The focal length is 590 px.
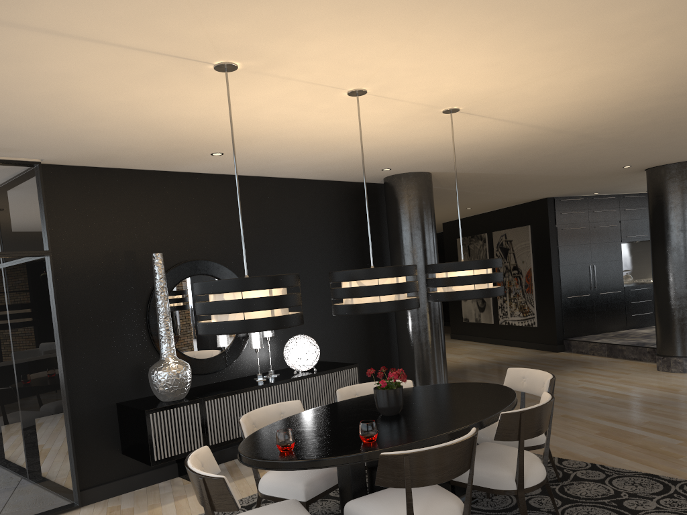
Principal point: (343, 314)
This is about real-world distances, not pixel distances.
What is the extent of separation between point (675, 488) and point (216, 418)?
11.3 ft

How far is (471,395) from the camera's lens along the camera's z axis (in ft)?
13.1

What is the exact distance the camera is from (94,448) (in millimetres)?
4839

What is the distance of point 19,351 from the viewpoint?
4.48 metres

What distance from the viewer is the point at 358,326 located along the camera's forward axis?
269 inches

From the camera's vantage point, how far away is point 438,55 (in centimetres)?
307

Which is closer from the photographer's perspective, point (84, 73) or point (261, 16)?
point (261, 16)

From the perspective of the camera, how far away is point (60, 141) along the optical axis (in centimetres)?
403

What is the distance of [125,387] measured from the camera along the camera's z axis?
5.01 meters

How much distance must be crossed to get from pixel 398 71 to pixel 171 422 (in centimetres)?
308

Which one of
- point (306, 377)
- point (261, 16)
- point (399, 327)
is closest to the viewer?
point (261, 16)

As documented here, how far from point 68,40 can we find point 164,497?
350 centimetres

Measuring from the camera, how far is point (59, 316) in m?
4.68

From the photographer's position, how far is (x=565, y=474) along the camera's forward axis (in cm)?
446

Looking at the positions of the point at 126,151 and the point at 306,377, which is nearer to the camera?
the point at 126,151

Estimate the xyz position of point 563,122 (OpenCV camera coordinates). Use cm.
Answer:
(178, -156, 481)

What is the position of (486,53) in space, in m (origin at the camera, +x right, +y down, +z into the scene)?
(0.75, -1.37, 3.11)

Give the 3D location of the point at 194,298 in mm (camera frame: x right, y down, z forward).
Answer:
(-1369, -148, 5433)

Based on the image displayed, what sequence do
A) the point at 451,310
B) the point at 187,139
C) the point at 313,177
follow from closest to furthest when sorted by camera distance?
the point at 187,139, the point at 313,177, the point at 451,310

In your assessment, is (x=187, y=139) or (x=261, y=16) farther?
(x=187, y=139)

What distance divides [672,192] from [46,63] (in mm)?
7496

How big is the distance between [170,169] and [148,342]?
155 cm

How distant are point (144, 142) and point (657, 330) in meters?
7.00
